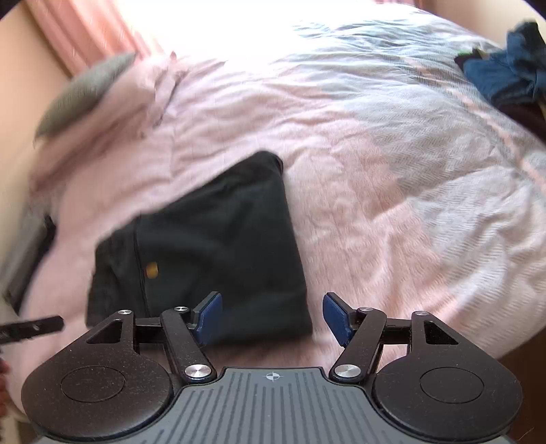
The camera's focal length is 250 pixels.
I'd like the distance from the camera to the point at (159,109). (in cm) Maybe 71.4 centimetres.
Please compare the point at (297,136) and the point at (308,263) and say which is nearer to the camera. Pretty sure it's the point at (308,263).
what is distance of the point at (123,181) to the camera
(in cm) 57.2 centimetres.
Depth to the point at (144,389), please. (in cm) Around 4.7 centimetres.
